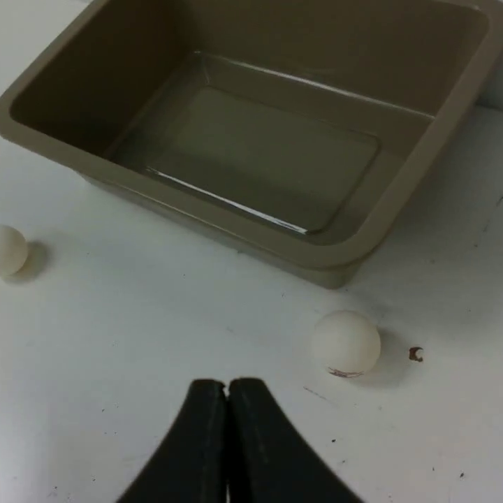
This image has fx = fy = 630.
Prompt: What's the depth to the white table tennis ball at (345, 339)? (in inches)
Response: 14.4 inches

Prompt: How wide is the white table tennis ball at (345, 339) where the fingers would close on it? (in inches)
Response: 1.5 inches

